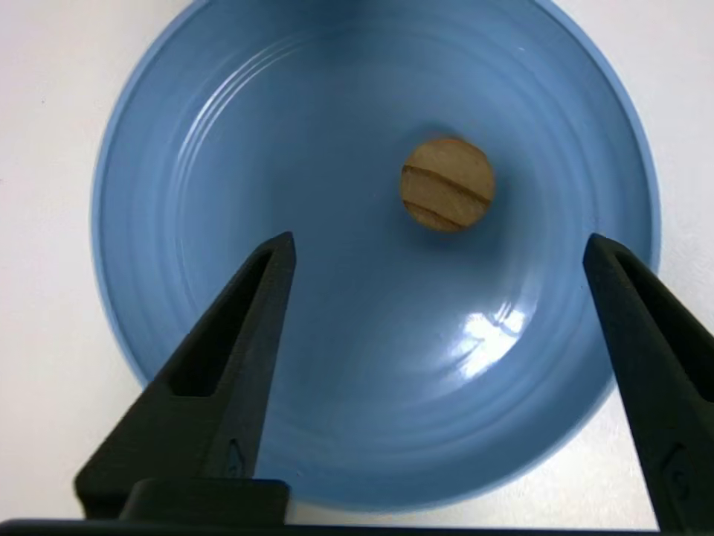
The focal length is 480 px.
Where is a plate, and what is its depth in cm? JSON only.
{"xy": [442, 377], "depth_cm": 19.4}
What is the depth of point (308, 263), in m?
0.19
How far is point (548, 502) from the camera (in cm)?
20.1
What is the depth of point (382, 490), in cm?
18.5
